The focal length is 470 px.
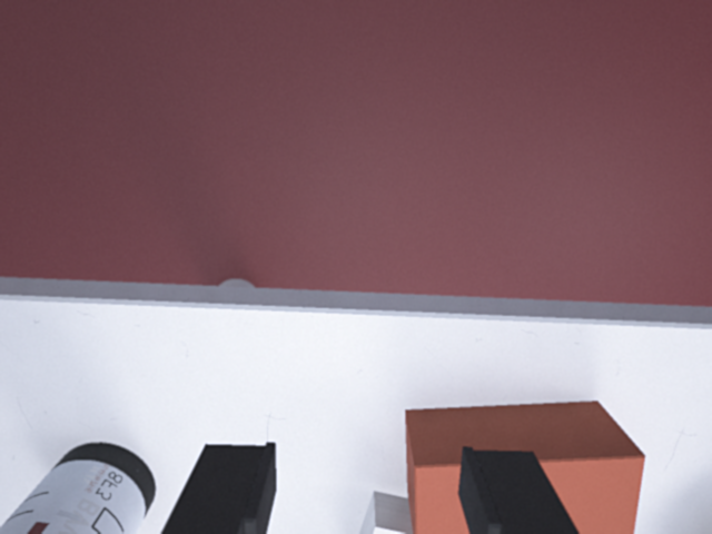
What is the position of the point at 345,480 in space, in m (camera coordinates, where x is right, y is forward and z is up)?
(-0.006, 0.268, -0.121)

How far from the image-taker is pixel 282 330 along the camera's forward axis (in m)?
0.241

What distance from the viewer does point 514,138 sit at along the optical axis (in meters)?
0.796

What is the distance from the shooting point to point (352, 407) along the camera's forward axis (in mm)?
254

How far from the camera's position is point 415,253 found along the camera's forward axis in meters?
0.854

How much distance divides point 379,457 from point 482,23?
28.07 inches

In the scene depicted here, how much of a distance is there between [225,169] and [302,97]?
0.591ft

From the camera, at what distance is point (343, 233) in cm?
84.4

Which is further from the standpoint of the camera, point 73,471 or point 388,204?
point 388,204

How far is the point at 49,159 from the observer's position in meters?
0.808

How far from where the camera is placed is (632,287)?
87.3 centimetres

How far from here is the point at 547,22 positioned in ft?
2.441

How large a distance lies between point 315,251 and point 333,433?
611 millimetres

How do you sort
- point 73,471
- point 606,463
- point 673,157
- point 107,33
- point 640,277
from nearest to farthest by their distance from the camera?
point 606,463 < point 73,471 < point 107,33 < point 673,157 < point 640,277

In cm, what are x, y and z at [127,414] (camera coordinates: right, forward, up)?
(-12.4, 25.5, -8.0)

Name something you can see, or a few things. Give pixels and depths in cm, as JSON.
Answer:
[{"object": "box", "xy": [560, 442], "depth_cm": 22.1}]

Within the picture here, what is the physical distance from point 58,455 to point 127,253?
656mm

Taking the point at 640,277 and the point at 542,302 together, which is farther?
the point at 640,277
